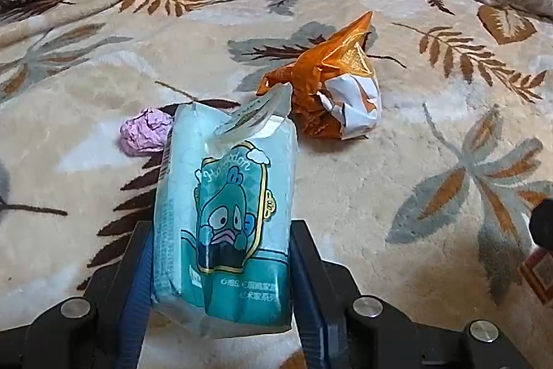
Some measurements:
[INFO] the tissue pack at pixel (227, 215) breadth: 4 cm
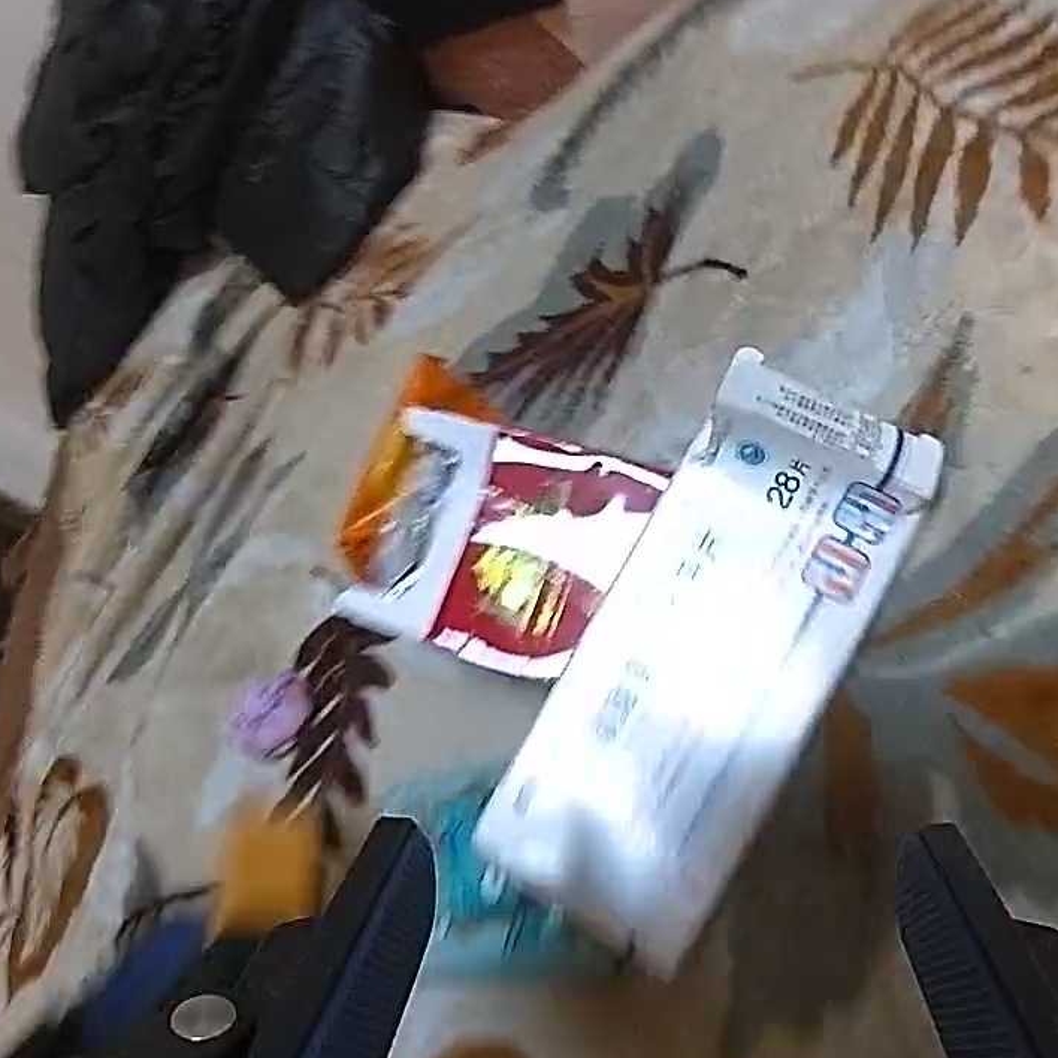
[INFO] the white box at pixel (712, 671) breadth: 5 cm
